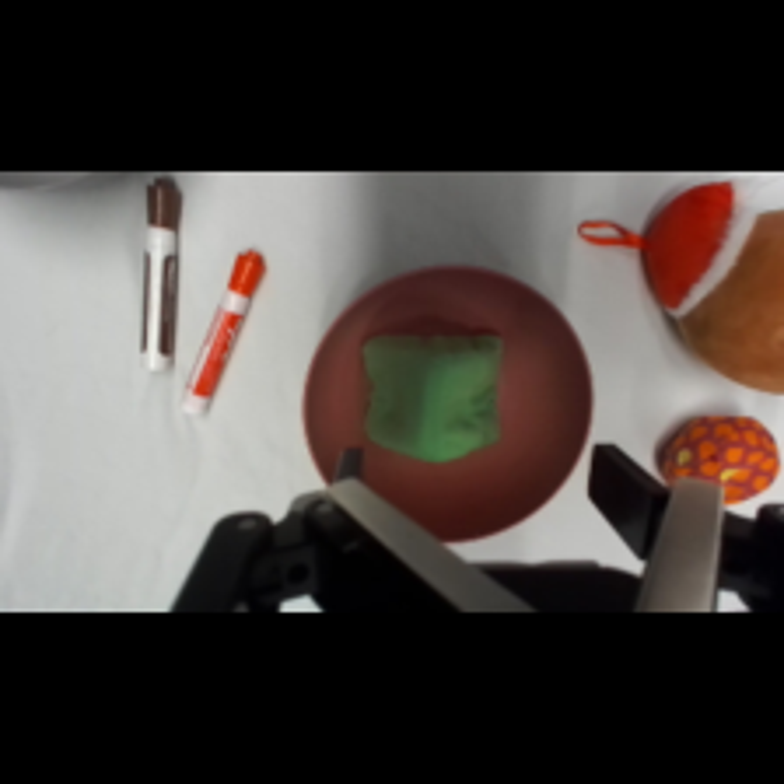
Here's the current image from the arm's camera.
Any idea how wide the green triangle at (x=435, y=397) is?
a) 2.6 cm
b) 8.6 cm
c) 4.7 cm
b
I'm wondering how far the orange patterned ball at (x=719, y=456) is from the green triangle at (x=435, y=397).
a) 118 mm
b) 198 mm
b
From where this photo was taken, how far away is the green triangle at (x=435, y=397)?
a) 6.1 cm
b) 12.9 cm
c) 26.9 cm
c
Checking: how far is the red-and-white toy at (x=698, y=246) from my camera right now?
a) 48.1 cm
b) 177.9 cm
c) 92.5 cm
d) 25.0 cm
d
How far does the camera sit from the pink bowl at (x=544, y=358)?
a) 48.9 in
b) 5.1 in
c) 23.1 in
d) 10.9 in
d
